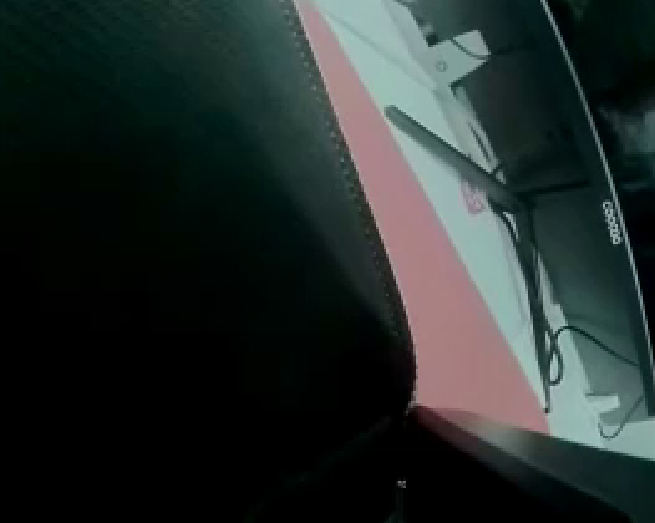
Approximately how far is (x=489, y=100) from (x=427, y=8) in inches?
4.62

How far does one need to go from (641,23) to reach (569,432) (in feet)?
1.569

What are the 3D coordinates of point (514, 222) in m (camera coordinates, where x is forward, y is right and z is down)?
(0.368, 0.197, -0.039)

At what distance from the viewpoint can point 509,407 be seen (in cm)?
26.2

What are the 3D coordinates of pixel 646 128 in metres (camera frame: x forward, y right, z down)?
(0.202, 0.227, -0.094)

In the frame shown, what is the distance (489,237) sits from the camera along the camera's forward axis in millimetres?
335

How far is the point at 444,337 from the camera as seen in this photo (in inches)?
8.54

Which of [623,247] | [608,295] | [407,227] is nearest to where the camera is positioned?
[407,227]

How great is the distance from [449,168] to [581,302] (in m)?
0.310

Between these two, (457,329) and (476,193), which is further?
(476,193)

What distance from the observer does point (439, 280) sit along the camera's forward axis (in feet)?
0.755

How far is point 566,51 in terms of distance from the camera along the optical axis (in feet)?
0.662

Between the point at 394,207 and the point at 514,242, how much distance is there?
22.3cm

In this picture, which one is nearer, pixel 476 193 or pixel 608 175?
pixel 608 175

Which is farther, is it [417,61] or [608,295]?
[608,295]

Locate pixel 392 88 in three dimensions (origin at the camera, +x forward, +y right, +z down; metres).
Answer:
(0.253, 0.044, -0.125)

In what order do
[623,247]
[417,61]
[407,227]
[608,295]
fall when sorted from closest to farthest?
[407,227] < [623,247] < [417,61] < [608,295]

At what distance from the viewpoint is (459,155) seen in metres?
0.276

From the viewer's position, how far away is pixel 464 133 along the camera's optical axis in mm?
363

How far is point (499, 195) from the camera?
32.8 centimetres

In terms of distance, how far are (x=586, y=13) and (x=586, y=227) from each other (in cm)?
24.1

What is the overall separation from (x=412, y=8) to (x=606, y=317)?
1.521 ft

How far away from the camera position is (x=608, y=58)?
0.624 feet
